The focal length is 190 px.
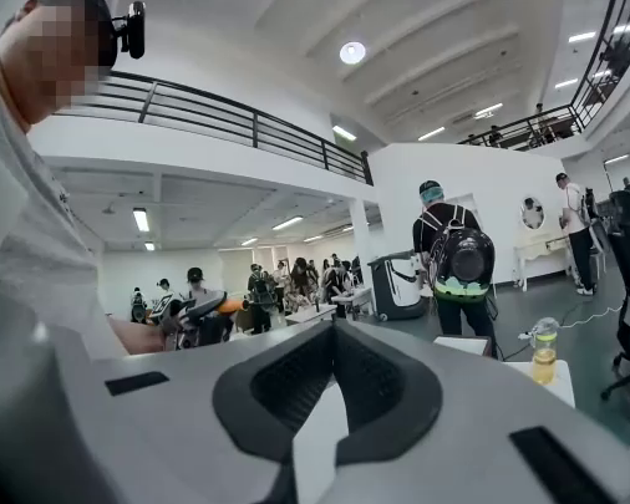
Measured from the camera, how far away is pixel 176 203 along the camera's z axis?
292.9 centimetres

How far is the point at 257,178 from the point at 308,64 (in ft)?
12.89

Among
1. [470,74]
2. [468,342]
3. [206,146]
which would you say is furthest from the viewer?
[470,74]

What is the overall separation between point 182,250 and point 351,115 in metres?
6.75

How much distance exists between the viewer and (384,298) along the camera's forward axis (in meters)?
2.96

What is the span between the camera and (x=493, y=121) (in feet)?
14.52

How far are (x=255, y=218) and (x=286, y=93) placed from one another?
2936 millimetres

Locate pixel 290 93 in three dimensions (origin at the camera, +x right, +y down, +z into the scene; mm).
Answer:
(-593, -3270, 3138)

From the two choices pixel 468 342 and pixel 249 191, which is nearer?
pixel 468 342

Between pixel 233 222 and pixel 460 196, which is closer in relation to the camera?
pixel 460 196

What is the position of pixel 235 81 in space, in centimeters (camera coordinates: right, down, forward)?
(-144.4, -282.9, 235.4)

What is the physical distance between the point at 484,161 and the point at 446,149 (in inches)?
32.41

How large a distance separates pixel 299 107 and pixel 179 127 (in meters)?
2.51

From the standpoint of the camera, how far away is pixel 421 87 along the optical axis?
416.2 centimetres

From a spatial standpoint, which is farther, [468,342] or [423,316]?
[423,316]

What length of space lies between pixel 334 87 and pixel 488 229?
5175mm

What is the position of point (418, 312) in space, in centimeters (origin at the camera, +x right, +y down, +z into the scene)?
(160.9, 100.3, 267.7)

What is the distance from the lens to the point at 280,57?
9.468ft

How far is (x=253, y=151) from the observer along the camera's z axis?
2277 millimetres

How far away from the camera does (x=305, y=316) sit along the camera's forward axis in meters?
2.64

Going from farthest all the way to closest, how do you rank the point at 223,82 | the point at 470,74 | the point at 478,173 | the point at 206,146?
1. the point at 470,74
2. the point at 478,173
3. the point at 223,82
4. the point at 206,146

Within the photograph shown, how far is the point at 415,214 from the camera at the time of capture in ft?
11.96

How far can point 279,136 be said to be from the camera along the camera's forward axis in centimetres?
290.8
